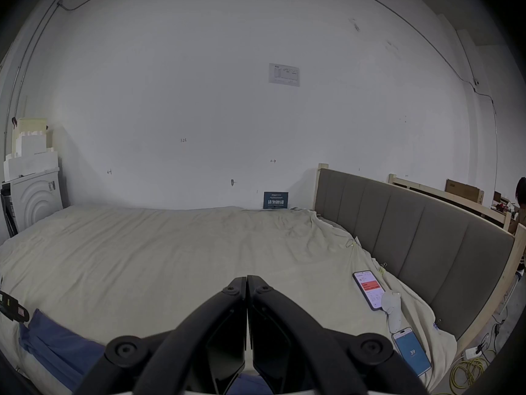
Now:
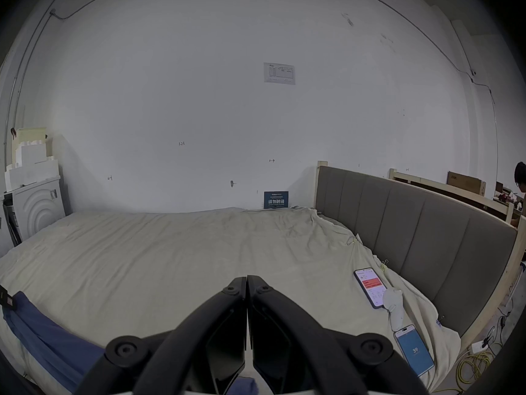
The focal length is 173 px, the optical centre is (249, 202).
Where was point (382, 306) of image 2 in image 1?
[381, 308]
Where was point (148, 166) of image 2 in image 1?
[148, 161]
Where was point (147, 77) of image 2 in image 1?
[152, 71]
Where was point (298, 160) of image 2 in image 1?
[299, 162]
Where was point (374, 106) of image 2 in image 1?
[376, 111]
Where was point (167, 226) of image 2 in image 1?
[166, 222]
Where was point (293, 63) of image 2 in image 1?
[298, 65]
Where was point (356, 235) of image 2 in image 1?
[355, 238]
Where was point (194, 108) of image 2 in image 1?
[198, 105]
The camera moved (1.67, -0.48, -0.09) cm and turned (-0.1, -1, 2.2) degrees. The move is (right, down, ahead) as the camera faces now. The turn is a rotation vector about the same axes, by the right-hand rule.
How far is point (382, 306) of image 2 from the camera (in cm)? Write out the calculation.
Match in image 1: (381, 308)
Lens distortion: too large to triangulate
Depth ≈ 32.9 cm
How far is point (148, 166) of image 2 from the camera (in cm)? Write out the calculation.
Match in image 1: (148, 161)
Lens distortion: too large to triangulate
Depth ≈ 107.6 cm
